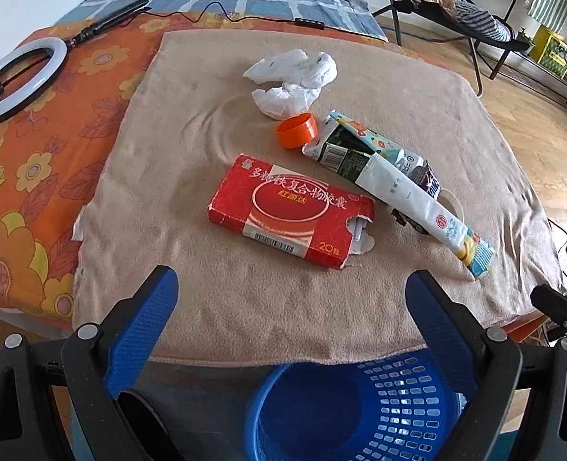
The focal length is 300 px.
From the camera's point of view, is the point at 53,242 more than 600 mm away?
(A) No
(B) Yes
(A)
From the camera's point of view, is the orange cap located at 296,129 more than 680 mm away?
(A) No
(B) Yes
(A)
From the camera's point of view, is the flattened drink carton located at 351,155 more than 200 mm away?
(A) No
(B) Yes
(B)
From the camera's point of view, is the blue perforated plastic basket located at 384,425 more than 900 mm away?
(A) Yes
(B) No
(B)
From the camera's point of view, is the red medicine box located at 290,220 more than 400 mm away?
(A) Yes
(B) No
(B)
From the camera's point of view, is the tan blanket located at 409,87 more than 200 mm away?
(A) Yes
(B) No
(A)
